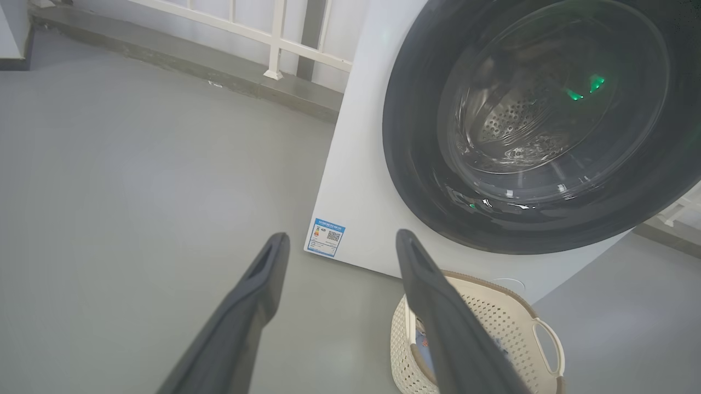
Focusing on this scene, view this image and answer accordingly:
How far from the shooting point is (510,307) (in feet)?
1.792

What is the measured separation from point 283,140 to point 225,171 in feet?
0.843

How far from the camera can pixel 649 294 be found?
3.057 ft

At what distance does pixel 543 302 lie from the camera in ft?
2.417

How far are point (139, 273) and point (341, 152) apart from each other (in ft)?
1.408

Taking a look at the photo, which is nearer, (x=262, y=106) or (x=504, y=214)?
(x=504, y=214)

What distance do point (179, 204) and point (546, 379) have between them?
80.6 centimetres

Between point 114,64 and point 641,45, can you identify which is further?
point 114,64

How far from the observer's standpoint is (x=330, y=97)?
110.3cm

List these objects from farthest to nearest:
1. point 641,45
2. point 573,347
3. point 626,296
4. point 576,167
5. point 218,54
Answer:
point 218,54 > point 626,296 > point 573,347 > point 576,167 > point 641,45

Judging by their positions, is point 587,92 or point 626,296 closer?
point 587,92

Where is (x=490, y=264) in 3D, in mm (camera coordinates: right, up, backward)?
(297, -157, -567)

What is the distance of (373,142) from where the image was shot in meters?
0.427

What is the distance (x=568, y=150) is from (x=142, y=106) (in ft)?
3.705

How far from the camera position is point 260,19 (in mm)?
1028

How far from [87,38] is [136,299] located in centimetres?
116.6

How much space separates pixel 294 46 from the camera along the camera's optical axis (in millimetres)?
1020

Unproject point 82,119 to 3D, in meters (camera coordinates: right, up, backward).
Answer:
(-0.750, 0.199, -0.728)

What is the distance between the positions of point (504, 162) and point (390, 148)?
0.735ft

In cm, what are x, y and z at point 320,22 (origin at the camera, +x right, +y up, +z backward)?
(-10.8, 63.0, -100.2)

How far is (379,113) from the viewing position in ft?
1.307

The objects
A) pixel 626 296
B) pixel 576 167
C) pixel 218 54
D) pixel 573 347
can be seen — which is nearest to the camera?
pixel 576 167

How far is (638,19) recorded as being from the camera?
287 millimetres
